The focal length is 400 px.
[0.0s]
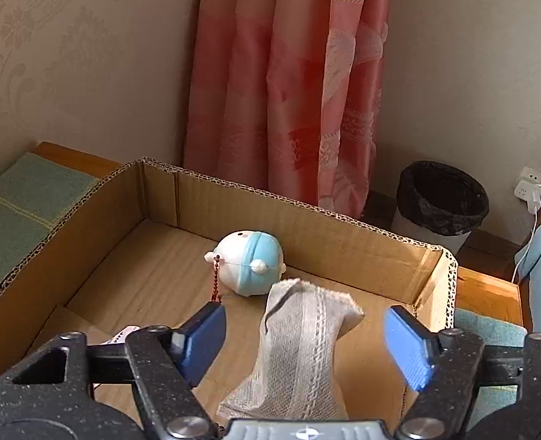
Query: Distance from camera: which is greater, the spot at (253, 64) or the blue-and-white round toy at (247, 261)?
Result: When the spot at (253, 64) and the blue-and-white round toy at (247, 261) are compared by camera distance, the farther is the spot at (253, 64).
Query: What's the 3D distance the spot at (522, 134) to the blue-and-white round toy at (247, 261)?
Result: The spot at (522, 134) and the blue-and-white round toy at (247, 261) are 1.001 m apart.
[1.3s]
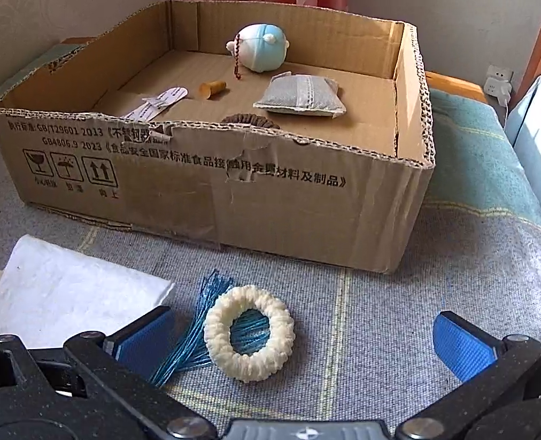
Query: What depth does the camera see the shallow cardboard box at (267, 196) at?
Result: In camera coordinates, the shallow cardboard box at (267, 196) has a depth of 0.183 m.
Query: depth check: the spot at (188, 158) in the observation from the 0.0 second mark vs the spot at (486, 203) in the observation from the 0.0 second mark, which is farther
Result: Given the spot at (188, 158) in the observation from the 0.0 second mark and the spot at (486, 203) in the observation from the 0.0 second mark, the farther one from the lens is the spot at (486, 203) in the observation from the 0.0 second mark.
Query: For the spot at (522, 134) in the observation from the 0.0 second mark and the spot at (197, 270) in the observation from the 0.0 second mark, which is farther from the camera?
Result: For the spot at (522, 134) in the observation from the 0.0 second mark versus the spot at (197, 270) in the observation from the 0.0 second mark, the deeper object is the spot at (522, 134) in the observation from the 0.0 second mark.
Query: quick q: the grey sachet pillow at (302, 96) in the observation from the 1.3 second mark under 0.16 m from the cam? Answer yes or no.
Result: no
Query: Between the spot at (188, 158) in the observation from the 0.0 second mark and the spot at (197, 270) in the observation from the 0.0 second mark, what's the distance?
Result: The spot at (197, 270) in the observation from the 0.0 second mark lies at a distance from the spot at (188, 158) in the observation from the 0.0 second mark of about 0.549 m.
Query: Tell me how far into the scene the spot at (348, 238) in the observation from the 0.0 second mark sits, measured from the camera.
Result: The spot at (348, 238) in the observation from the 0.0 second mark sits 0.277 m from the camera.
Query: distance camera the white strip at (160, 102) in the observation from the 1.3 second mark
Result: From the lens, the white strip at (160, 102) in the observation from the 1.3 second mark is about 0.288 m away.
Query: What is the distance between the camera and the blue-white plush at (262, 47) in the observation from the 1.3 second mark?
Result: Relative to the camera, the blue-white plush at (262, 47) in the observation from the 1.3 second mark sits at a depth of 0.325 m.
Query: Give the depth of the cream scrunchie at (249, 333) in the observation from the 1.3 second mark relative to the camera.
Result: The depth of the cream scrunchie at (249, 333) in the observation from the 1.3 second mark is 0.182 m.
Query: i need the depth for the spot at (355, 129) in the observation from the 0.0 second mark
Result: The distance between the lens and the spot at (355, 129) in the observation from the 0.0 second mark is 0.845 m.
